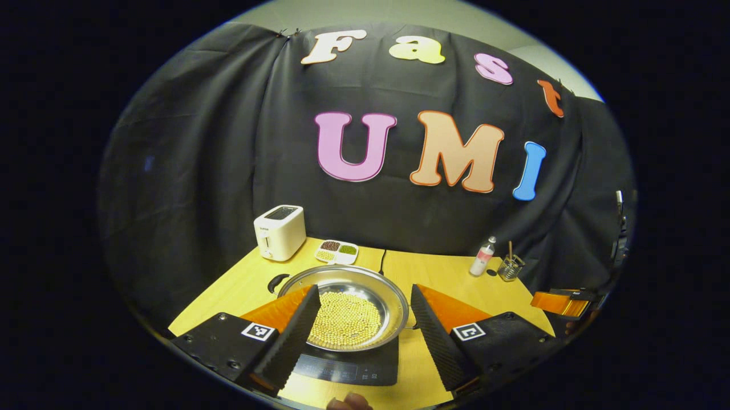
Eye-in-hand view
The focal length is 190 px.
depth of the toaster at pixel (279, 232) ... 0.52 m
true distance the toaster at pixel (279, 232) to the spot at (436, 337) ... 0.55 m
the spot at (338, 168) distance from lens ... 0.65 m
the spot at (405, 261) distance from lens ... 0.68 m
range the spot at (387, 167) to the spot at (338, 168) ... 0.18 m
the spot at (424, 204) range from camera ... 0.65 m
